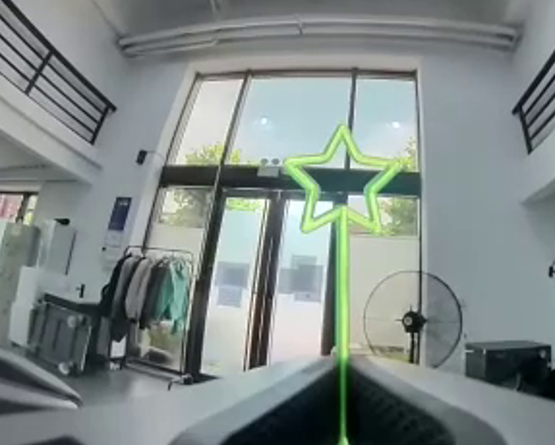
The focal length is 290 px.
camera distance the spot at pixel x=140, y=95 minus the spot at pixel x=234, y=260: 3.0 feet
camera distance the spot at pixel x=244, y=146 minus the spot at pixel x=97, y=382: 4.3 feet
measured distance the spot at pixel x=339, y=22 to the spot at pixel x=233, y=353: 14.9 feet
camera depth of the spot at pixel x=233, y=353: 10.9 feet
the spot at pixel x=339, y=22 depth value: 11.6 feet
